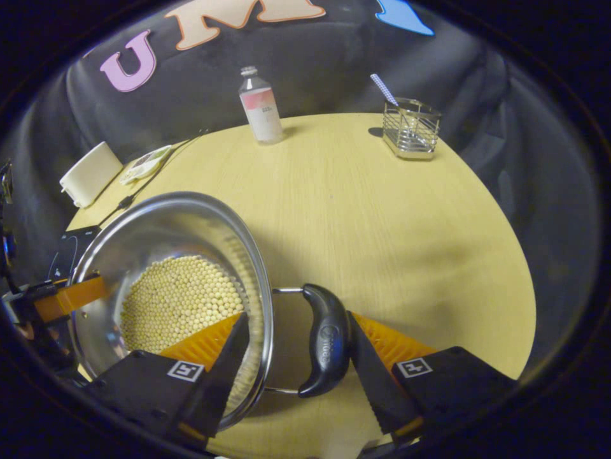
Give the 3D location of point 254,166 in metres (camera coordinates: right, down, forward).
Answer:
(-0.089, -0.126, 0.337)

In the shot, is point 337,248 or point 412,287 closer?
point 412,287

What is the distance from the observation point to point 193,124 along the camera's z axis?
0.483m

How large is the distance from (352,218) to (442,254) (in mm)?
119

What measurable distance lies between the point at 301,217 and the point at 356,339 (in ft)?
0.569

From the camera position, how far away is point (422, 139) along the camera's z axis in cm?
26.9

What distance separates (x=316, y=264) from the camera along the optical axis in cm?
20.7

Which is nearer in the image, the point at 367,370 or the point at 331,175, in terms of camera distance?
the point at 367,370

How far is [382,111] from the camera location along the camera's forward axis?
0.454m

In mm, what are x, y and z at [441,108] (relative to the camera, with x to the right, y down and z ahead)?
(402, -400, 390)

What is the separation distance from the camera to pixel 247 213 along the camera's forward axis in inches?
10.47

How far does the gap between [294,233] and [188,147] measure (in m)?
0.474

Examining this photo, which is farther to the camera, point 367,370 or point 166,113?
point 166,113

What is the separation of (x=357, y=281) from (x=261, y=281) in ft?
0.351

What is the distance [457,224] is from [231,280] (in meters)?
0.287

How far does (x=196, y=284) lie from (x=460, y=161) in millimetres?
493

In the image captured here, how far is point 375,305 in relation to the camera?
0.172m

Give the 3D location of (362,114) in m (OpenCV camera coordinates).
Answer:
(0.158, -0.353, 0.458)

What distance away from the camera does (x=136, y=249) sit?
7.78 inches

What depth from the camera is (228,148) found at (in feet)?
1.324

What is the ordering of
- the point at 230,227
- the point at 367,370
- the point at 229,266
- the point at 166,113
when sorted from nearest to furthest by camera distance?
the point at 367,370 < the point at 230,227 < the point at 229,266 < the point at 166,113

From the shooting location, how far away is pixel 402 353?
3.17 inches

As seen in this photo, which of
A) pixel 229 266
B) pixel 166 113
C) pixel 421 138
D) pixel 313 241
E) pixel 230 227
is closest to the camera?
pixel 230 227
